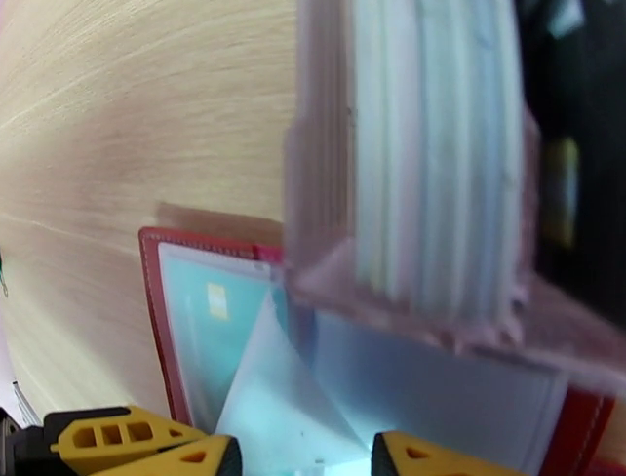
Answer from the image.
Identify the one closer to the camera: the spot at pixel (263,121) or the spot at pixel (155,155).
spot at pixel (263,121)
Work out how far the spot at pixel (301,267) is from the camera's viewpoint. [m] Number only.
0.110
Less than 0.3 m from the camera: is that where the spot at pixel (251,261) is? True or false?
true
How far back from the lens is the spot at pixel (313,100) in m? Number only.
0.105
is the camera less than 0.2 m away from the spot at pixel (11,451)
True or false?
true
